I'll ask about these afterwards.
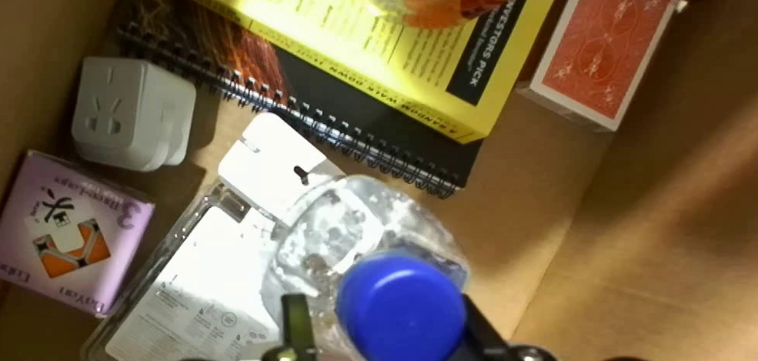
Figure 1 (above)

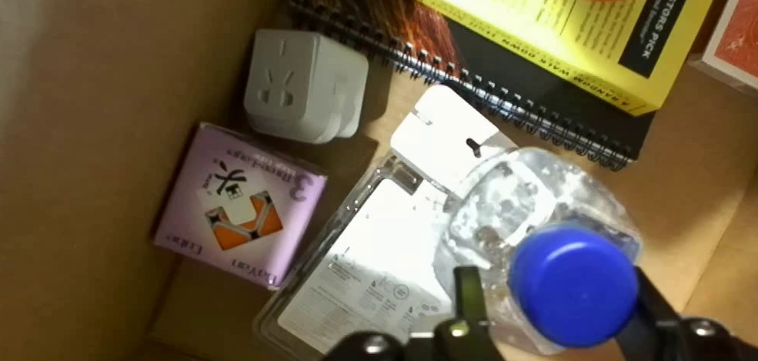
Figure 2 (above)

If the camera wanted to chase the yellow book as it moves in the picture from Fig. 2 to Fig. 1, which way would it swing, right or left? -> left
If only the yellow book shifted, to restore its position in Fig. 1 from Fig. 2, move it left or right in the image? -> left
